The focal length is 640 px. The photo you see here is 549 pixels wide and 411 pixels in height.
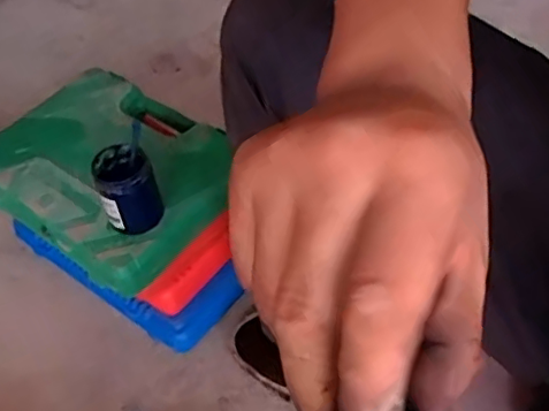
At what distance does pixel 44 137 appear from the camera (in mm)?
789

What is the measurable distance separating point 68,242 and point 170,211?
0.371 ft

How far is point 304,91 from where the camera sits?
42.1 centimetres

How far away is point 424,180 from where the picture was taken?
0.175m

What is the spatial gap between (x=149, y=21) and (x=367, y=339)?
4.345 ft

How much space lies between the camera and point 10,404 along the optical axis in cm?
77.8

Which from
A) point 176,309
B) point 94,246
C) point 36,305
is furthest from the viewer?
point 36,305

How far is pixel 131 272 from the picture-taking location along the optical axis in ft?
2.176

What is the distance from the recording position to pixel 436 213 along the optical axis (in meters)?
0.172

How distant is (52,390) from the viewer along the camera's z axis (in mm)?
793

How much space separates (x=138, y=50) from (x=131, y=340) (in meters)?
0.691

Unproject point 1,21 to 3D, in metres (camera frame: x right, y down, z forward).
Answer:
(-0.590, -0.398, 1.391)

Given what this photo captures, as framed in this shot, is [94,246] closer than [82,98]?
Yes

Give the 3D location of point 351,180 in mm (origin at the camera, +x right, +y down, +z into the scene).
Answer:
(22, -7, 181)

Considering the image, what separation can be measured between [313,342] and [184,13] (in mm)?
1344

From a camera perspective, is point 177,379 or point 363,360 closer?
point 363,360

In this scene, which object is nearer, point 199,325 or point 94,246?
point 94,246

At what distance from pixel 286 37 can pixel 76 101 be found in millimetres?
504

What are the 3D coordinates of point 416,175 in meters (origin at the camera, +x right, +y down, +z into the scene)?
(0.039, -0.008, 0.175)

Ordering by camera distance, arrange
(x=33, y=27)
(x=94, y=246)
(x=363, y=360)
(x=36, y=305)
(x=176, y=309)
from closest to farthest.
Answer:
1. (x=363, y=360)
2. (x=94, y=246)
3. (x=176, y=309)
4. (x=36, y=305)
5. (x=33, y=27)

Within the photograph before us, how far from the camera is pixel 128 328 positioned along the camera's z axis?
0.841m

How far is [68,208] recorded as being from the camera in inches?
28.14

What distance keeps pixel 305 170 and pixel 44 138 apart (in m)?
0.670
